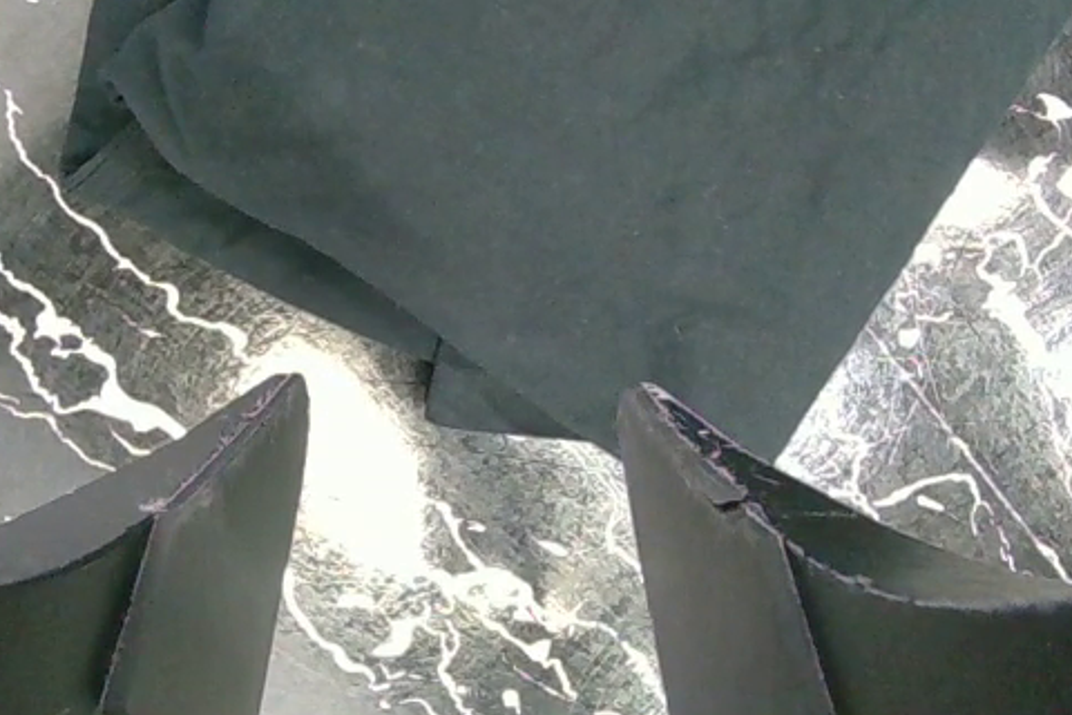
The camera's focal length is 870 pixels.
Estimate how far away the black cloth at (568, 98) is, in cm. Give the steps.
Actual size ≈ 26.4 cm
Opposite edges: (79, 98), (1012, 98)
Apparent size = 1012 − 79 = 933 px
Depth = focal length × actual size / apparent size = 870 × 26.4 / 933 = 24.6 cm
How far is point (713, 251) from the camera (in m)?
0.250
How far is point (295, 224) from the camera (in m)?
0.234
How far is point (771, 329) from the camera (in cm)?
24.8
